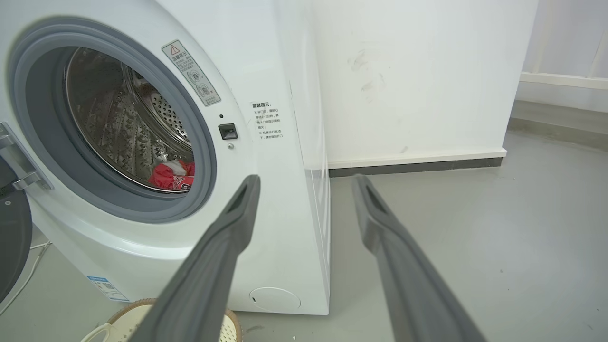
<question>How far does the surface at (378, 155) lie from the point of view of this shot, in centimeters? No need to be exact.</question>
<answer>96</answer>
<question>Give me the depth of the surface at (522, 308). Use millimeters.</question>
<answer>487</answer>
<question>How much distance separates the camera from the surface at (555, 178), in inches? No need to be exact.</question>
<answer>31</answer>
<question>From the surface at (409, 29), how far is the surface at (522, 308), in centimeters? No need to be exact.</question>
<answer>79</answer>
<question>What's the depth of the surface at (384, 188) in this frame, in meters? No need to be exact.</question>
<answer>0.92</answer>
